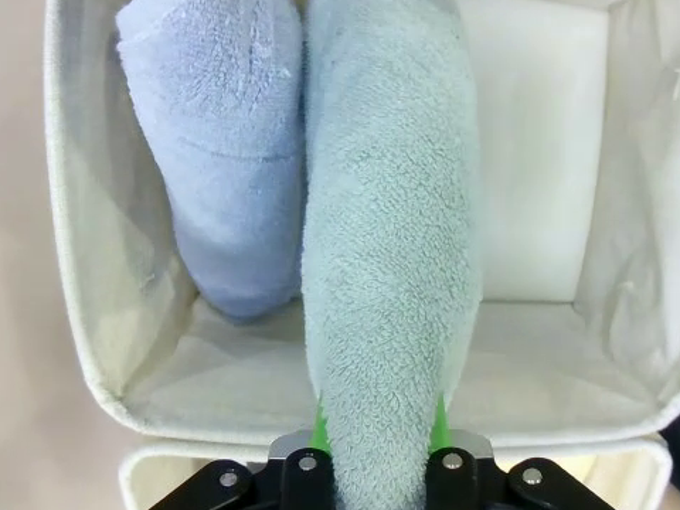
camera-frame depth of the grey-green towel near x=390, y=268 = 12.5 cm
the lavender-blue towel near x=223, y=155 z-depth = 18.3 cm
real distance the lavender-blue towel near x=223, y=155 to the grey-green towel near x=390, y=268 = 8.9 cm
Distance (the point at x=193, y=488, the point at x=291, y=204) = 15.3 cm
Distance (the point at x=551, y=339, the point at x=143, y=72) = 25.8 cm
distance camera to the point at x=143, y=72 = 14.3 cm
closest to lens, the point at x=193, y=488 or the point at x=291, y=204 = the point at x=193, y=488
